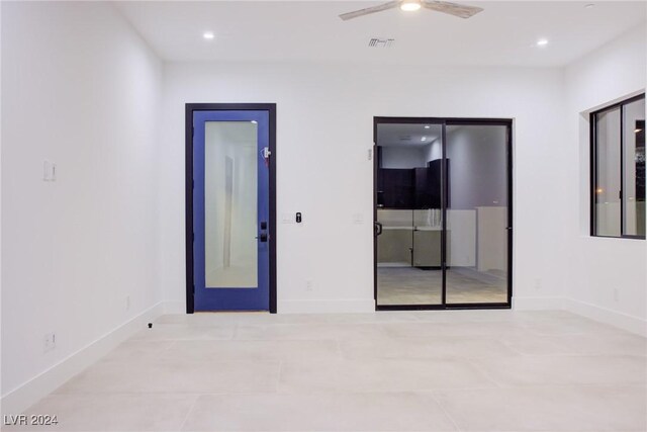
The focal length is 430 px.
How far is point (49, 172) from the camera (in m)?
2.58
